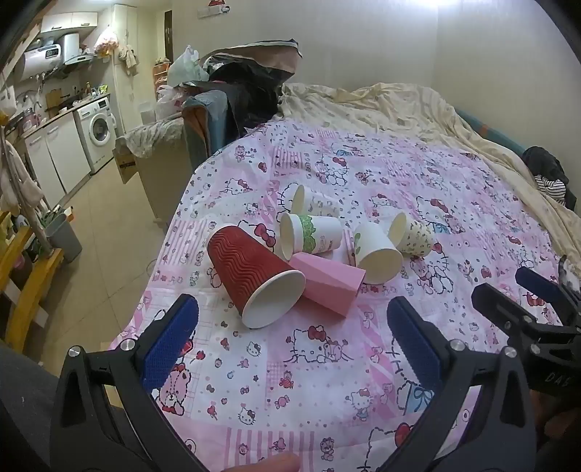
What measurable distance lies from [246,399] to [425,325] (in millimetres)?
196

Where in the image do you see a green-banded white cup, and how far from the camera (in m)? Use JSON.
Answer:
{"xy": [312, 236], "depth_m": 0.318}

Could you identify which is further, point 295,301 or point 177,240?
point 177,240

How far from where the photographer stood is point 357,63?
123.4 cm

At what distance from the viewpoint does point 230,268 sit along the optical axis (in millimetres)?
245

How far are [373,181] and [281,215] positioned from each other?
0.29m

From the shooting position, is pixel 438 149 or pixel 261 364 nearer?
pixel 261 364

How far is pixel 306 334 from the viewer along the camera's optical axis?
260 mm

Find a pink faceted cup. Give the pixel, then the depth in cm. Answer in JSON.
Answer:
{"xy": [326, 283], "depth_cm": 26.1}

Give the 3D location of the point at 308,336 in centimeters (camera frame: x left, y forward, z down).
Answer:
(-2.0, 25.9, 12.8)

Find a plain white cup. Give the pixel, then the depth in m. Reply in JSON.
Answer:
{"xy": [377, 254], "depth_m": 0.289}

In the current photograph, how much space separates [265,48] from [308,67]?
51.9 centimetres

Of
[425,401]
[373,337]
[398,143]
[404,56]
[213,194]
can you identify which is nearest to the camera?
[425,401]

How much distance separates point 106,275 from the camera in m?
0.85

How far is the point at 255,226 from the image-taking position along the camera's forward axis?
38.3 cm

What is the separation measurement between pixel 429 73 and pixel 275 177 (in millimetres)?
1737

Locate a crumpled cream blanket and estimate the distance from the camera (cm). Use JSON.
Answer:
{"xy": [417, 108], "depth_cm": 120.3}

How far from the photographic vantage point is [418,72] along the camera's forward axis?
120.1 cm

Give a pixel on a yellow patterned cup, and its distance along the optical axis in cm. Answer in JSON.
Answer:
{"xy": [414, 236], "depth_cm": 33.6}

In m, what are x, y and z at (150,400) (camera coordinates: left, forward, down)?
(0.041, 0.041, 0.048)

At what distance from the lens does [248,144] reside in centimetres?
53.9

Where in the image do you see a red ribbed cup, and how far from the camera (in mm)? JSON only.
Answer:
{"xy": [254, 275], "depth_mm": 223}

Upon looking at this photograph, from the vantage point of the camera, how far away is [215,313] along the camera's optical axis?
258 millimetres
